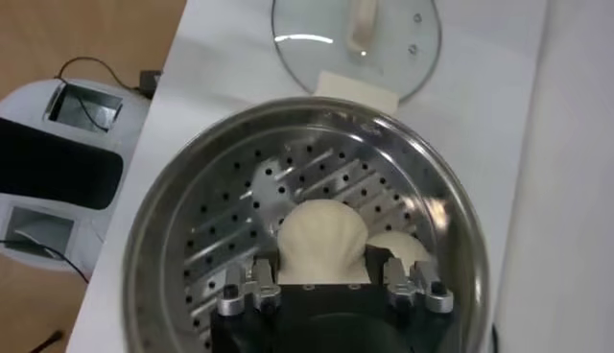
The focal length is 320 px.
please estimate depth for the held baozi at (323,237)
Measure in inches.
9.2 inches

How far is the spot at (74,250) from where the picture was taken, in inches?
34.8 inches

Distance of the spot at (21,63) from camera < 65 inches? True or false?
true

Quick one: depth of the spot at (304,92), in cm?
49.9 centimetres

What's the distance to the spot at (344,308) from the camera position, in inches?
5.8 inches

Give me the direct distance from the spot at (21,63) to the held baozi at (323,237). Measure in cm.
147.0 centimetres

